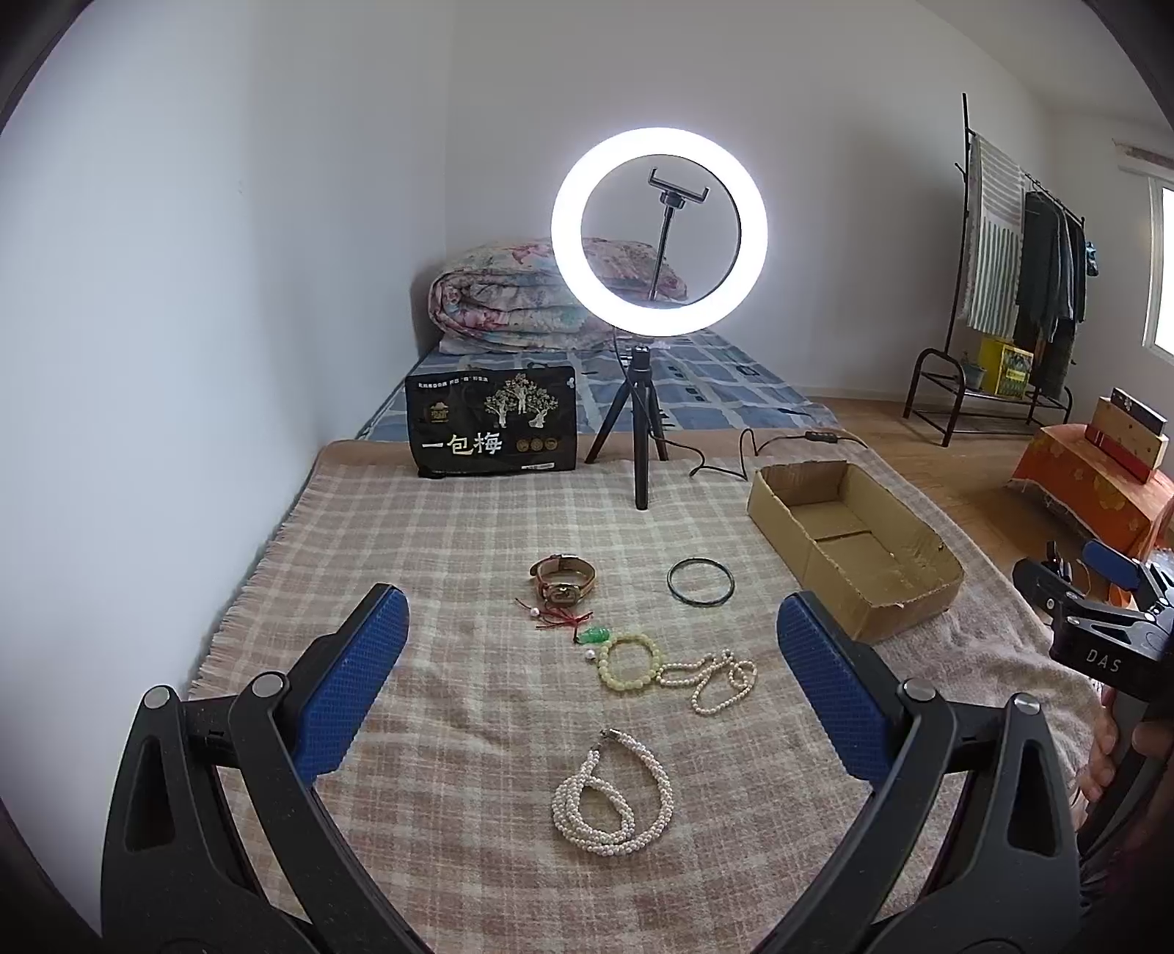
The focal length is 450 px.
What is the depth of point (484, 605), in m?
0.413
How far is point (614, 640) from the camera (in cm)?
38.1
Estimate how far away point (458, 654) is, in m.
0.356
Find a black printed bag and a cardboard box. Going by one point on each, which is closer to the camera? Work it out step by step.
Black printed bag: pixel (475, 422), depth ≈ 60.1 cm
Cardboard box: pixel (850, 541), depth ≈ 49.5 cm
Compare the depths: 49.5 < 60.1
Closer: cardboard box
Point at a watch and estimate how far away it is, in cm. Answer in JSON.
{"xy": [552, 591], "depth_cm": 41.9}
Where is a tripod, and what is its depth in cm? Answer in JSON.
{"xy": [637, 385], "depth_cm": 57.4}
